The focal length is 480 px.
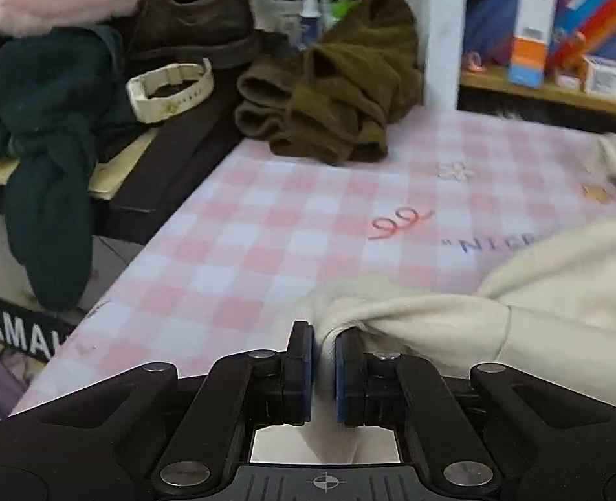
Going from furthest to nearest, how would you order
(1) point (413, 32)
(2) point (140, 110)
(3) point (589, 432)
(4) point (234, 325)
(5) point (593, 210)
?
(1) point (413, 32)
(2) point (140, 110)
(5) point (593, 210)
(4) point (234, 325)
(3) point (589, 432)

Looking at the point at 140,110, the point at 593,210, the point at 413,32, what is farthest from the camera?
the point at 413,32

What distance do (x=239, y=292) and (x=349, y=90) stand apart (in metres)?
0.219

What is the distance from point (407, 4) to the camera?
0.500m

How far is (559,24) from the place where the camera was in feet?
1.697

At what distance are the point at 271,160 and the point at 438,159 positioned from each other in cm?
15.9

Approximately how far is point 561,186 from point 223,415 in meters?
0.420

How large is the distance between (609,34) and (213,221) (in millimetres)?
552

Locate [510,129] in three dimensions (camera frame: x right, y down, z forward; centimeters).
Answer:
(23.1, -13.6, 50.9)

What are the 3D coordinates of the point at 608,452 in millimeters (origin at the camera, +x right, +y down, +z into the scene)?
(45, 32, 59)

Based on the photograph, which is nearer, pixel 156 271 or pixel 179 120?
pixel 156 271

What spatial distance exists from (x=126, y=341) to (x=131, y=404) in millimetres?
209

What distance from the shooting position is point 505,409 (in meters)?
0.076

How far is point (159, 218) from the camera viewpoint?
14.89 inches

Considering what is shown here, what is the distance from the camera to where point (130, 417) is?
0.075 metres

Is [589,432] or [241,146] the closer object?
[589,432]

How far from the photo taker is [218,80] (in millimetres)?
488

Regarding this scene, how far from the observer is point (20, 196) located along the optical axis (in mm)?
387

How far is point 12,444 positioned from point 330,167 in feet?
1.289

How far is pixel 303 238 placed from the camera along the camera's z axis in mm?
350

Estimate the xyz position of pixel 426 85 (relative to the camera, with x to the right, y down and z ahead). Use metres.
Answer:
(0.141, -0.195, 0.542)

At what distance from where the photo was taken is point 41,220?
38.2 cm

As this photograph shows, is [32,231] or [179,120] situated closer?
[32,231]
